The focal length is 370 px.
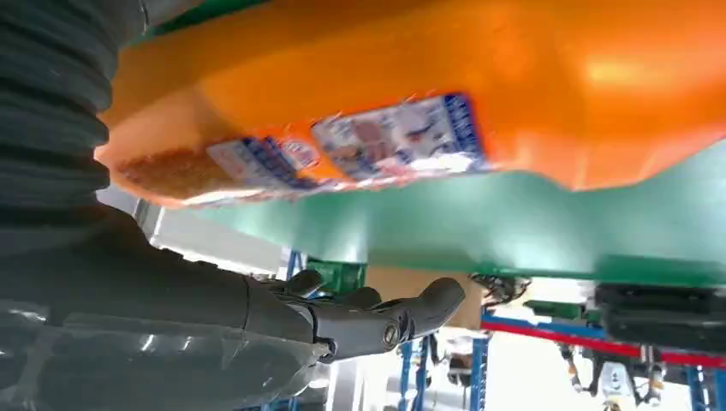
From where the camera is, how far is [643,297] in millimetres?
621

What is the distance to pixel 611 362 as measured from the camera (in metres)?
3.267

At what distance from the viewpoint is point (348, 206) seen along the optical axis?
403 millimetres

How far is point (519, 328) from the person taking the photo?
213.4cm

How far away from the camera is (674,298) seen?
0.604m

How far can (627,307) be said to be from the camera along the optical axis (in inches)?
24.60

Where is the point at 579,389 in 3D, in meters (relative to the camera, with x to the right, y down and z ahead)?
(1.934, 1.626, 3.296)

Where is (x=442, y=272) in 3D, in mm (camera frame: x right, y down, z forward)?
(167, 138, 794)

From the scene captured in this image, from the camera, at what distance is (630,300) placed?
62.6 cm

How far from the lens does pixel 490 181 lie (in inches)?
10.77

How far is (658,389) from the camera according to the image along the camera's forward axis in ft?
10.001

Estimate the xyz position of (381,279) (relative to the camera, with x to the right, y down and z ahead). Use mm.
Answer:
(39, 158, 825)

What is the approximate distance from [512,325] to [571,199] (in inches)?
83.30
